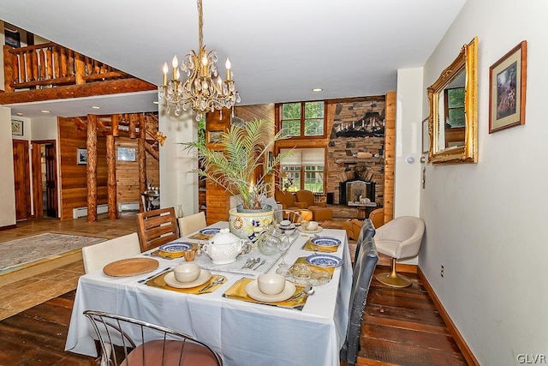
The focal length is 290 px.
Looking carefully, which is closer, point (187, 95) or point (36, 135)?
point (187, 95)

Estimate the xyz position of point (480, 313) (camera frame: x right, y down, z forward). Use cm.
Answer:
(127, 80, 176)

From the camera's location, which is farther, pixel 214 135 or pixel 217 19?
pixel 214 135

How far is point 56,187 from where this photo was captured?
23.0 ft

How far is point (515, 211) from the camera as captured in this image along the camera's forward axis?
140 centimetres

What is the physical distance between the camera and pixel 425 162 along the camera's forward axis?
3166 millimetres

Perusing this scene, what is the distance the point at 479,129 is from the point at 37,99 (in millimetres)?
6949

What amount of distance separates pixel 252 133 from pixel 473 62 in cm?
157

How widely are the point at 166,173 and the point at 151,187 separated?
5.12 meters

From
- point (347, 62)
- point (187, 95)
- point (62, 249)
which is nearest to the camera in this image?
point (187, 95)

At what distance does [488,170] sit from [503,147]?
0.21m

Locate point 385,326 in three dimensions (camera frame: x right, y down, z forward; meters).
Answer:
(0.91, 1.16, 2.33)

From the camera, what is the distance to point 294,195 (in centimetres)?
864

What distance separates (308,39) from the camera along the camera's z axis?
2.64m

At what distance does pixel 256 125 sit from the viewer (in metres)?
2.15

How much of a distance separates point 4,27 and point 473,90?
28.7 ft

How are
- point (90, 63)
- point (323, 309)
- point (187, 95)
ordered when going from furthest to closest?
point (90, 63) > point (187, 95) > point (323, 309)

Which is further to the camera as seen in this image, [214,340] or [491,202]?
[491,202]

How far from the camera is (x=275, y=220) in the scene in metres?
2.29

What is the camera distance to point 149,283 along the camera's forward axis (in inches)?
55.7

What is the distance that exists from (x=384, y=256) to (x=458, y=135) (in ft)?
7.70

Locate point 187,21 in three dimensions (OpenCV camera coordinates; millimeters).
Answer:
(-715, -1325, 2352)

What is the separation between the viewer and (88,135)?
6836 millimetres
